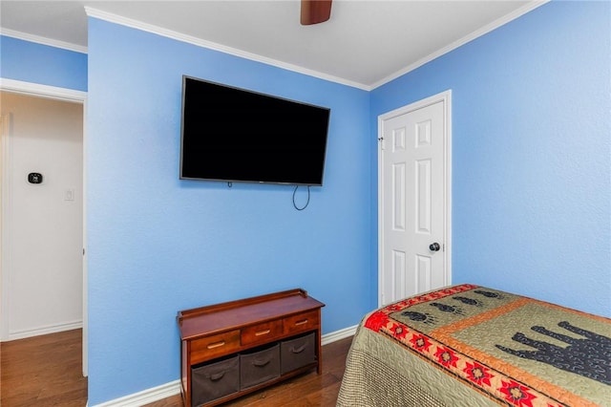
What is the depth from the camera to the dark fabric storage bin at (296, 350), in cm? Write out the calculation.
Edge pixels: (314, 332), (281, 373)
Actual size across the view ≈ 39.8 cm
Apparent size = √((314 − 281)² + (373 − 332)²) = 53 px
Focal length ≈ 270 px
Distance = focal length × actual size / apparent size = 270 × 39.8 / 53 = 202.8 cm
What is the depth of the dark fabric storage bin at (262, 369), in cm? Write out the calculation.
Edge pixels: (278, 344), (241, 388)
Actual size across the view ≈ 40.7 cm
Apparent size = √((278 − 241)² + (388 − 344)²) = 57 px
Distance = focal length × actual size / apparent size = 270 × 40.7 / 57 = 192.8 cm
